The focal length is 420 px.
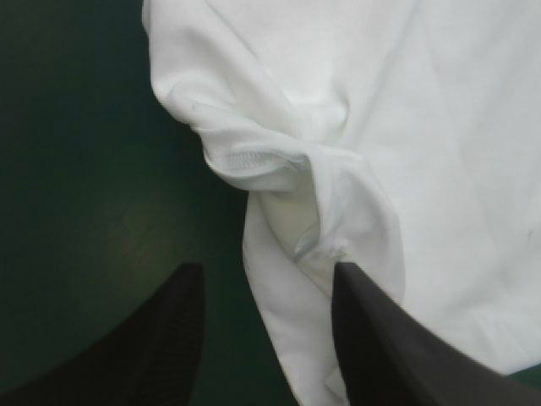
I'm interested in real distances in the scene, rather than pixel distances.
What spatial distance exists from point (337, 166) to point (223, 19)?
0.270 feet

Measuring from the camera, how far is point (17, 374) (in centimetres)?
23.4

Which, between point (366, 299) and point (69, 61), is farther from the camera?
point (69, 61)

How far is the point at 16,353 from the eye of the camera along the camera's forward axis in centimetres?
23.2

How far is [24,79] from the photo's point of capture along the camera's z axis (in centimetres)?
21.1

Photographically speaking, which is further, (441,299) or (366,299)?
(441,299)

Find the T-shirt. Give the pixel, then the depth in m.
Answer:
(338, 127), 0.192 m

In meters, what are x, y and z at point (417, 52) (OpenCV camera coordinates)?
(0.068, -0.059, 0.192)

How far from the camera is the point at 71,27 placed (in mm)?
206

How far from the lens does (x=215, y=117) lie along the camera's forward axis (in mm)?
164

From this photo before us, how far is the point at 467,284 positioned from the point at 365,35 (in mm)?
129

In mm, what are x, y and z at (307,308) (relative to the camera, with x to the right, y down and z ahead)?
(20, 64, 211)

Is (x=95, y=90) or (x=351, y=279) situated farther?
(x=95, y=90)

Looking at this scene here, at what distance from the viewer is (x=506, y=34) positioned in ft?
0.619

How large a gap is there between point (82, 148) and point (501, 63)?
0.669 feet

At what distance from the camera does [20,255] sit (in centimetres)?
22.5

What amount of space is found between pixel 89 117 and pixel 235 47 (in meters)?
0.088

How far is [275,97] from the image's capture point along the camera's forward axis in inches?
6.93
